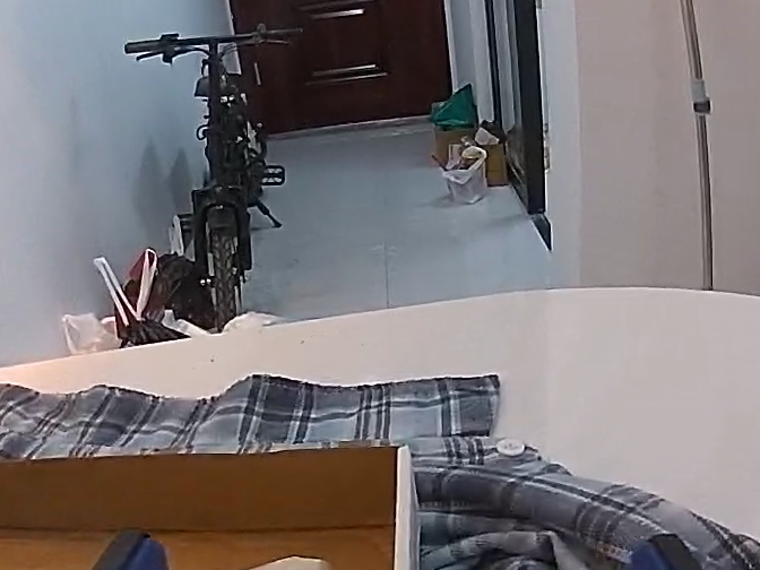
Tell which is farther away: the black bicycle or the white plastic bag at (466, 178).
the white plastic bag
